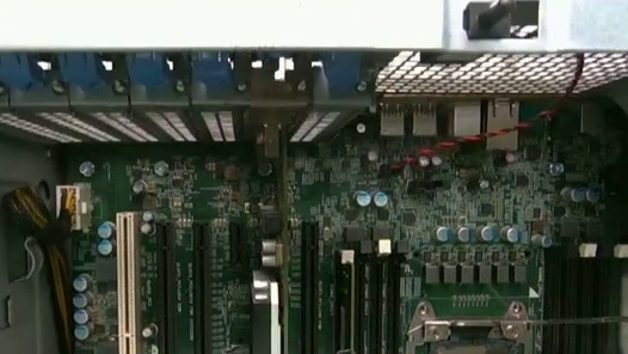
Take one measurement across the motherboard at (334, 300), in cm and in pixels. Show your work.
Physical size ≈ 31.2 cm
Opposite edges: (74, 334), (608, 266)
Size in the image = √((608 - 74)² + (334 - 266)²) = 538 px
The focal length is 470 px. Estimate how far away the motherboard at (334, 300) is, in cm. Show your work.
Depth = focal length · physical size / size in the image = 470 · 31.2 / 538 = 27.3 cm
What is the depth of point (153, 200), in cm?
26.6
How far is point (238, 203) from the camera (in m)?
0.27
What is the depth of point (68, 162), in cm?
26.5
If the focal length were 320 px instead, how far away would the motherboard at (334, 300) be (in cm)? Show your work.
Depth = focal length · physical size / size in the image = 320 · 31.2 / 538 = 18.6 cm
